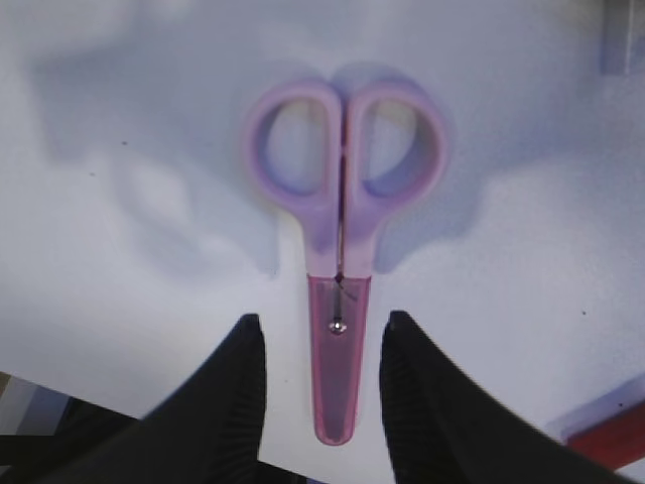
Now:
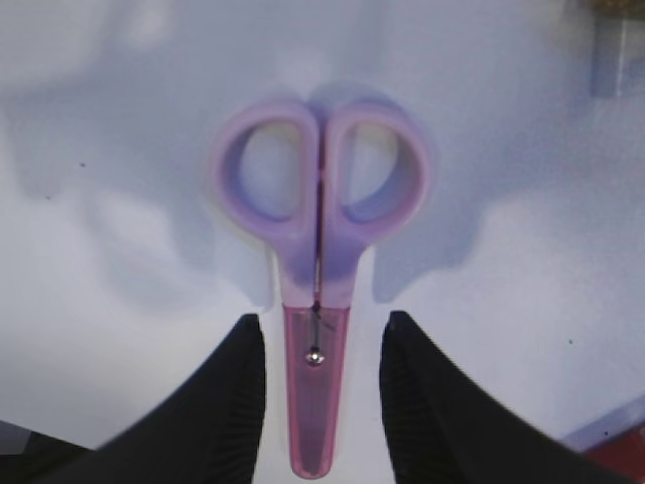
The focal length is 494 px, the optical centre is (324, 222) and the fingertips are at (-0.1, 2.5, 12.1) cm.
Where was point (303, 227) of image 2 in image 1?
[327, 200]
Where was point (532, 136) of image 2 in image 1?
[544, 113]
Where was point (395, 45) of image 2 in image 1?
[413, 27]
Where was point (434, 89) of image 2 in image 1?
[451, 68]
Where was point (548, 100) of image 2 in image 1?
[559, 78]
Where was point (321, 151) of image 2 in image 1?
[344, 128]
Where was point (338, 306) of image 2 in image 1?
[359, 276]
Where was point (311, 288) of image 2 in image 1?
[334, 259]
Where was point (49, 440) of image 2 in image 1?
[91, 408]
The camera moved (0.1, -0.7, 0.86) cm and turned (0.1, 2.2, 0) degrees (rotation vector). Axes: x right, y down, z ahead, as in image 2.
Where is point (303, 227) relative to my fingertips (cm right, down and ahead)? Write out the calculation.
Match in image 1: (327, 200)
Lens distortion: small
Corrected for the turn = (327, 200) rotated by (-0.1, -2.2, 0) degrees = (308, 201)
Disparity in y = 201 − 227 = -26 px
Pixels from centre = 201 − 222 = -21 px
Depth = (focal length × move down − pixels from centre × move ahead) ÷ disparity = (494 × (-0.7) − (-21) × 0.86) ÷ (-26) = (-345.8 − (-18.06)) ÷ (-26) = -327.74 ÷ (-26) = 12.6 cm
Right of the camera = (x − centre x) × depth ÷ focal length = (303 − 324) × 12.6 ÷ 494 = -0.5 cm
Down from the camera = (y − centre y) × depth ÷ focal length = (227 − 222) × 12.6 ÷ 494 = 0.1 cm
From the fingertips = (right, down, depth) − fingertips = (-0.5, 0.1, 12.6) − (-0.1, 2.5, 12.1) = (-0.4, -2.4, 0.5) cm
Is that point where the fingertips would close? no
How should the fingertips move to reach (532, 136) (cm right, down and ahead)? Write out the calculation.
Match in image 1: (544, 113)
Lens distortion: small
Corrected for the turn = (544, 113) rotated by (-0.1, -2.2, 0) degrees = (522, 116)
Disparity in y = 116 − 136 = -20 px
Pixels from centre = 116 − 222 = -106 px
Depth = (focal length × move down − pixels from centre × move ahead) ÷ disparity = (494 × (-0.7) − (-106) × 0.86) ÷ (-20) = (-345.8 − (-91.16)) ÷ (-20) = -254.64 ÷ (-20) = 12.7 cm
Right of the camera = (x − centre x) × depth ÷ focal length = (532 − 324) × 12.7 ÷ 494 = 5.3 cm
Down from the camera = (y − centre y) × depth ÷ focal length = (136 − 222) × 12.7 ÷ 494 = -2.2 cm
From the fingertips = (right, down, depth) − fingertips = (5.3, -2.2, 12.7) − (-0.1, 2.5, 12.1) = (5.4, -4.7, 0.6) cm
Is that point where the fingertips would close? no
